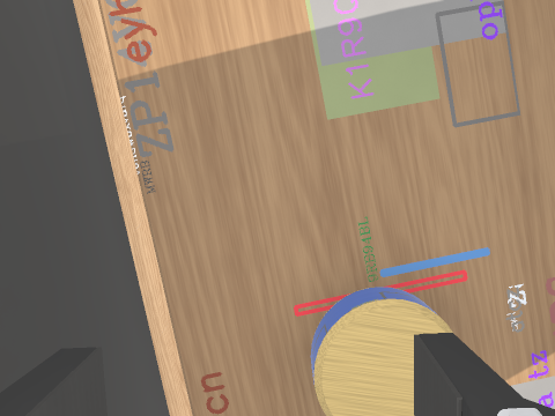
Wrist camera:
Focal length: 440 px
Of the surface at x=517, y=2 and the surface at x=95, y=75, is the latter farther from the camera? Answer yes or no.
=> yes
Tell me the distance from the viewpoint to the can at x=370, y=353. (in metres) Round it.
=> 0.24
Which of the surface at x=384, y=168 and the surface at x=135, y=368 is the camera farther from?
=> surface at x=135, y=368
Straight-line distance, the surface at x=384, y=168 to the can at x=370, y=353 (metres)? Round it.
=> 0.11
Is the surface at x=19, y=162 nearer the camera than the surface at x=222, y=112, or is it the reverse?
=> surface at x=222, y=112
